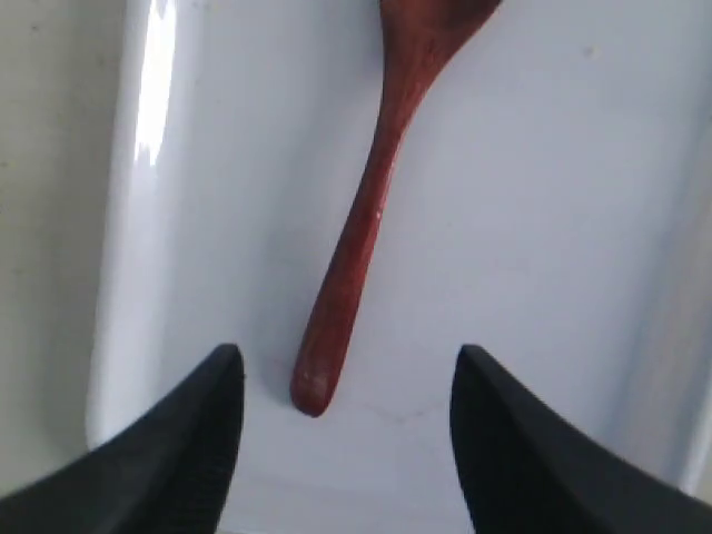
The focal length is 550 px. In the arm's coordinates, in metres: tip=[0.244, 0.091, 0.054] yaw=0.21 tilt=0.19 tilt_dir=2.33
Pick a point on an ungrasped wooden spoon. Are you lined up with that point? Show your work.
Ungrasped wooden spoon: pixel (367, 223)
Where the gripper would land: (370, 299)
Gap right in the image ≈ -0.001 m
Gap up in the image ≈ 0.027 m
Image right, in the arm's axes = (cos(yaw), sin(yaw)) = (cos(0.21), sin(0.21)) = (0.978, 0.208)
Image up, in the arm's axes = (-sin(yaw), cos(yaw)) = (-0.208, 0.978)
Move = gap right × image right + gap up × image up = -0.001 × (0.978, 0.208) + 0.027 × (-0.208, 0.978) = (-0.007, 0.026) m
Target = tip + move = (0.244, 0.091) + (-0.007, 0.026) = (0.237, 0.117) m
Length of the move = √((-0.007)² + 0.026²) = 0.027 m
Lined up (within 0.02 m)? 0.027 ≥ 0.02, so no
